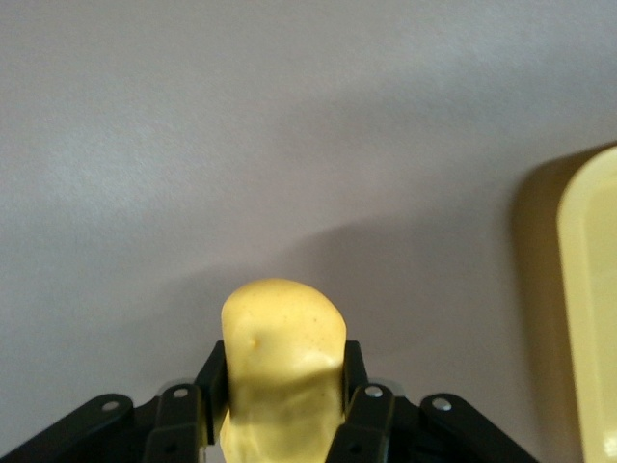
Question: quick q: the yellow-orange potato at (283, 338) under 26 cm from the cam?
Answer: Yes

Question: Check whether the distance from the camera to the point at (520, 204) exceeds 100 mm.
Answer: Yes

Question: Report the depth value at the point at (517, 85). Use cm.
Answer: Roughly 20.8 cm.

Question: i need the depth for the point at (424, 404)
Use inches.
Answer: 4.3 in, roughly.

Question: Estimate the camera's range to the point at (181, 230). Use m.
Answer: It's 0.220 m away.

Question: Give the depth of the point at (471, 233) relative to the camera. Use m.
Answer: Its depth is about 0.227 m.

